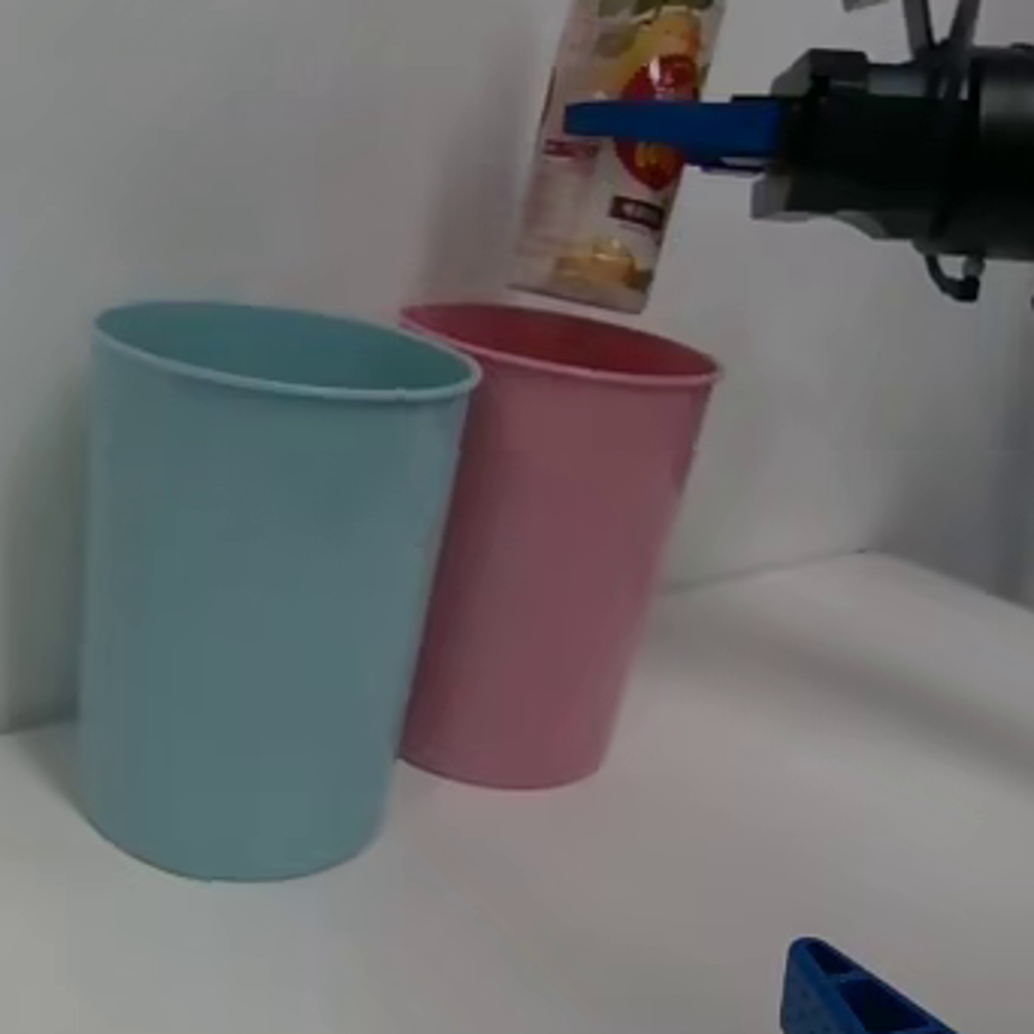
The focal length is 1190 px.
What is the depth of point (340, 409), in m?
0.406
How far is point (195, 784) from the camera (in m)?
0.470
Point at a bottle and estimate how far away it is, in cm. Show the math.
Pixel: (618, 89)
Endpoints: (563, 38), (704, 72)
Size in pixels = √((704 - 563)² + (72 - 38)²) = 145 px
True size ≈ 6.3 cm
Depth = focal length · true size / size in pixels = 1190 · 6.3 / 145 = 51.7 cm
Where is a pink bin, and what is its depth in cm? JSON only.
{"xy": [548, 554], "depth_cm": 52.8}
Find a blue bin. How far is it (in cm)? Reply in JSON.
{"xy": [261, 585], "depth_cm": 43.3}
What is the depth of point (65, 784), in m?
0.539
